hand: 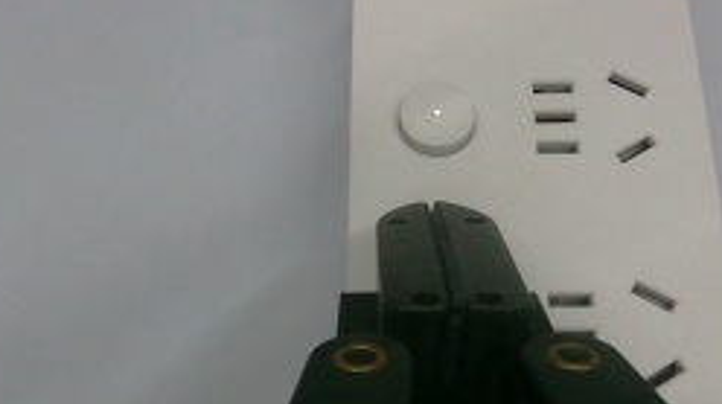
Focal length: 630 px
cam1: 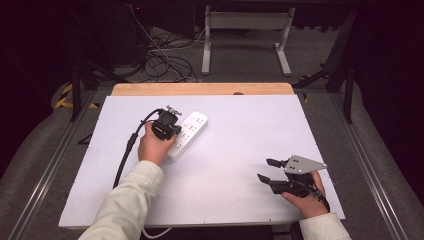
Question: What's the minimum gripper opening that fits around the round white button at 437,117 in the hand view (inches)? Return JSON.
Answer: {"value_in": 0.6}

